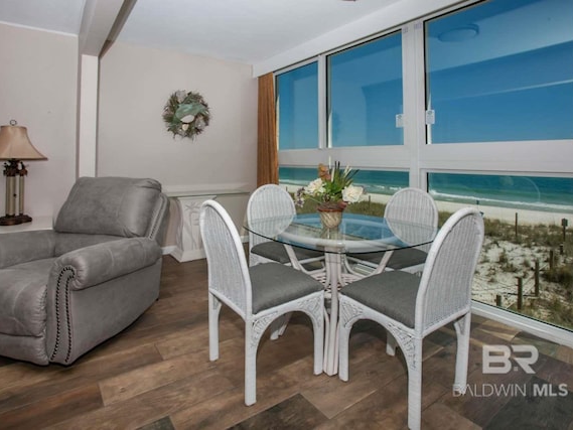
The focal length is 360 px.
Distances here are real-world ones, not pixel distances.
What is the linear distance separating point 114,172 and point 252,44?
2.00 m

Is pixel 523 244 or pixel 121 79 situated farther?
pixel 121 79

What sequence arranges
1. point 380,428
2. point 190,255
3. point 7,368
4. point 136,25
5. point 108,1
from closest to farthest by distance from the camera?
point 380,428 → point 7,368 → point 108,1 → point 136,25 → point 190,255

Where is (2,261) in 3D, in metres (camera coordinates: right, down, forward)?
(-1.80, 0.29, 2.32)

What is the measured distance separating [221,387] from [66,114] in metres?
3.18

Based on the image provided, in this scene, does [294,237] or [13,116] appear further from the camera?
[13,116]

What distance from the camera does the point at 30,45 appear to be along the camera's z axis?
11.2ft

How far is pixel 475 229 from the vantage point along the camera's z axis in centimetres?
152

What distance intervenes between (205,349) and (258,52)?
3331 millimetres

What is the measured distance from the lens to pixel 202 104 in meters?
4.33

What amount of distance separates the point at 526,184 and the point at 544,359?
1.06 meters

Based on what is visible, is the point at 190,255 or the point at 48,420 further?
the point at 190,255

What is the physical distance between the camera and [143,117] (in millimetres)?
4003

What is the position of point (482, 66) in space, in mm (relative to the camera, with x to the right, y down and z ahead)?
(1394, -1052, 2582)

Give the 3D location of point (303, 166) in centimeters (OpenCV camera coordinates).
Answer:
(20, -56, 420)

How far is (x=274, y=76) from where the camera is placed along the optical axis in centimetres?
449

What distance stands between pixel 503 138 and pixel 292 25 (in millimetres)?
2053

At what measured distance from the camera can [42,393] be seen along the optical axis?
1.74 metres

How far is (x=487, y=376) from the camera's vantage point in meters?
1.86

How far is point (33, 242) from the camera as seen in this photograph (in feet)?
8.31

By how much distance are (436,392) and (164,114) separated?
12.3ft

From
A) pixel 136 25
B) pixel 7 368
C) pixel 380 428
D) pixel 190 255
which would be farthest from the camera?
pixel 190 255

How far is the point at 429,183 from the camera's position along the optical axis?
292 centimetres
